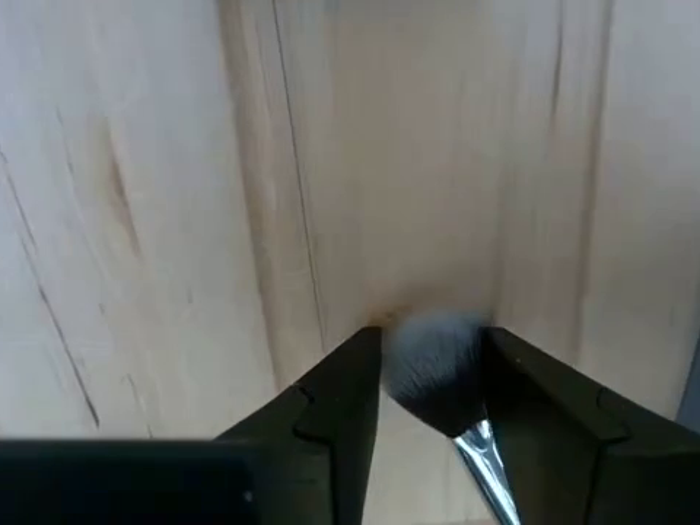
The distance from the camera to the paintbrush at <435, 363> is 10.6 centimeters.
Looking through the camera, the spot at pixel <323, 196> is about 9.5 centimeters away.
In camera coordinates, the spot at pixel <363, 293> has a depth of 10.3 centimeters.
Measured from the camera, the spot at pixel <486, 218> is 9.6 centimeters away.
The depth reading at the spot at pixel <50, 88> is 9.1 centimeters.
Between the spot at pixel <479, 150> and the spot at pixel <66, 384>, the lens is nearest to the spot at pixel <479, 150>.
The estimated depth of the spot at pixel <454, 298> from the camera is 10.2 centimeters.
